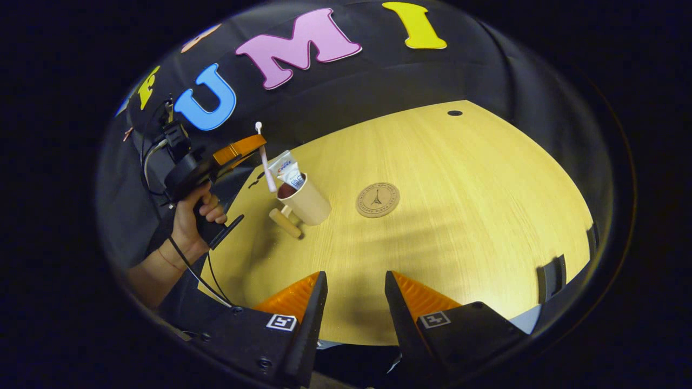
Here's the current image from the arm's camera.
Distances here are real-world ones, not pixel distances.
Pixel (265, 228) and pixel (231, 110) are 0.55m apart.
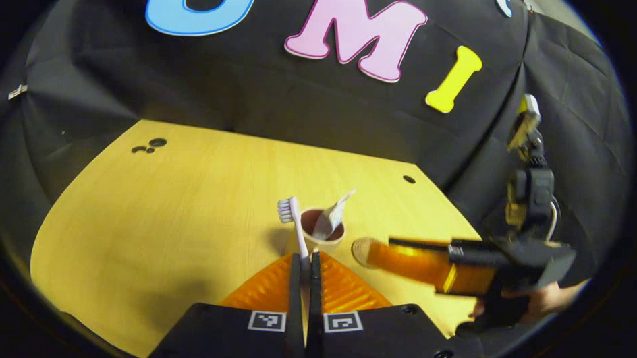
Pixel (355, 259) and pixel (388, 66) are 0.57m apart.
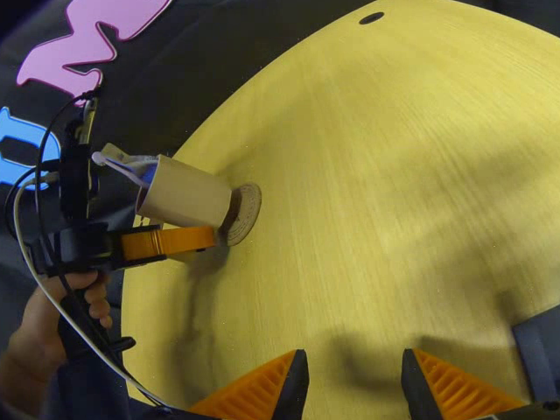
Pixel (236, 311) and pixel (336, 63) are 0.42m apart.
